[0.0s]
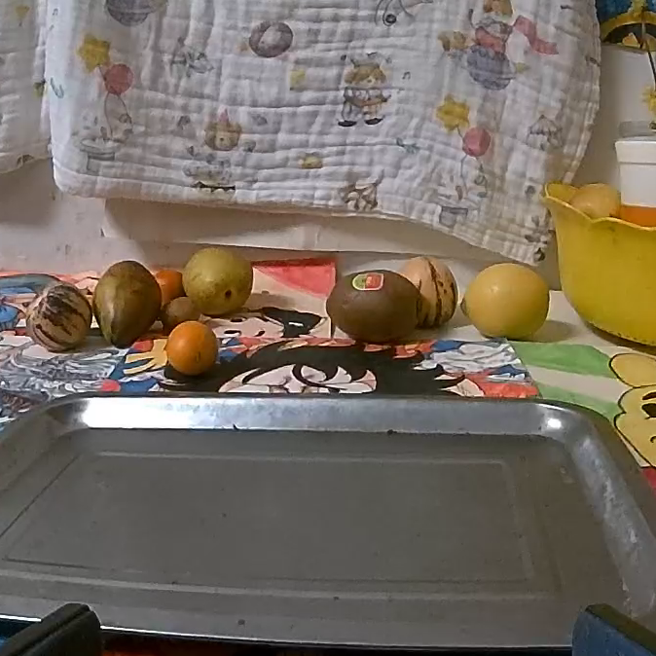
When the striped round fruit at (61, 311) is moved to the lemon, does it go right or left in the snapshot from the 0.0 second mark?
right
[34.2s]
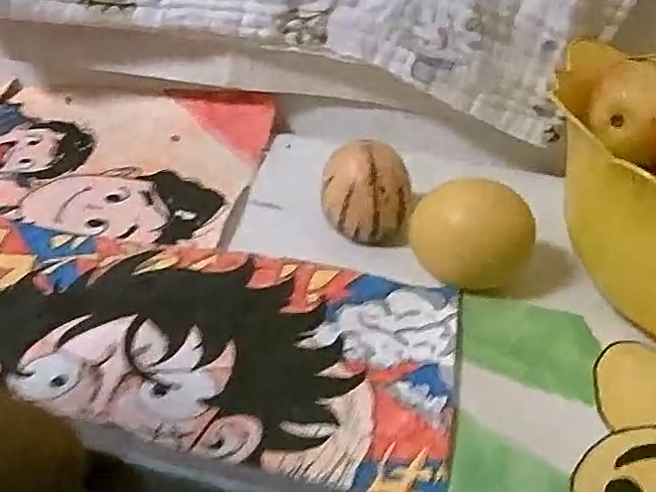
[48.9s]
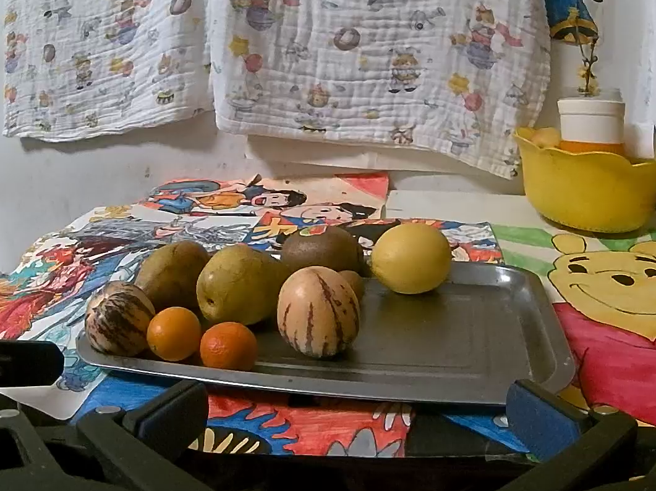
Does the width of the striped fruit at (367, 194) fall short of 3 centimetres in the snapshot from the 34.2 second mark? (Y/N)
N
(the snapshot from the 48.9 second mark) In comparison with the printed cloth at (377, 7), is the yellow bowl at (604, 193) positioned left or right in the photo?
right
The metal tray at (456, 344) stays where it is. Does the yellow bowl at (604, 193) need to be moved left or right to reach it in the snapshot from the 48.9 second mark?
left
